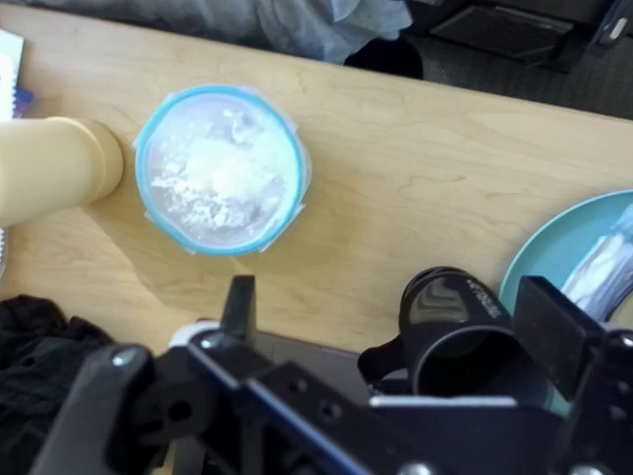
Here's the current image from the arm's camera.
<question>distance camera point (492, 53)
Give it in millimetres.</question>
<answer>Along the camera's viewing axis, point (492, 53) is 1249 millimetres out.</answer>
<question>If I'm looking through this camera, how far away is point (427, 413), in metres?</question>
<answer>The range from the camera to point (427, 413) is 0.095 metres.</answer>
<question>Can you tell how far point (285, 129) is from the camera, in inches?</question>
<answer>The depth of point (285, 129) is 17.7 inches.</answer>
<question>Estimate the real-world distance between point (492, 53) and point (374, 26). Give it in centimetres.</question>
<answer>The Euclidean distance from point (492, 53) to point (374, 26) measures 90.7 centimetres.</answer>
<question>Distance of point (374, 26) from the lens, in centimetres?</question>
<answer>The range from the camera to point (374, 26) is 47.3 centimetres.</answer>
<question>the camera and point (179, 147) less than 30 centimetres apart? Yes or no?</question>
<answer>no</answer>
